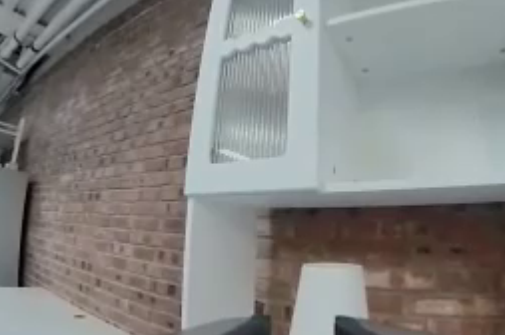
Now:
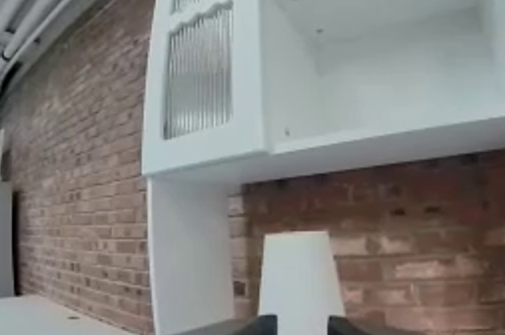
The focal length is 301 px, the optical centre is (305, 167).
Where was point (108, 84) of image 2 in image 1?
[140, 90]
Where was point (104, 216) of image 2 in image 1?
[124, 220]
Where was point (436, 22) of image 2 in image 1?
[475, 73]
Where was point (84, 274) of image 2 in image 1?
[95, 274]
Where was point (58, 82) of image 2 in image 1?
[86, 81]
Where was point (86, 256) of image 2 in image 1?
[100, 256]
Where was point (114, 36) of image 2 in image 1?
[149, 44]
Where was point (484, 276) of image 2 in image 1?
[499, 316]
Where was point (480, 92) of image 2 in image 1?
out of view
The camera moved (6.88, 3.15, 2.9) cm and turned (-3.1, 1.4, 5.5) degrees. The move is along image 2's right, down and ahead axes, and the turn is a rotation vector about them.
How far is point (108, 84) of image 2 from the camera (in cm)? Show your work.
In image 1: (140, 90)
Lens distortion: too large to triangulate
Estimated depth ~ 126.3 cm
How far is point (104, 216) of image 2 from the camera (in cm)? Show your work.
In image 1: (124, 220)
Lens distortion: too large to triangulate
Estimated depth ~ 115.3 cm
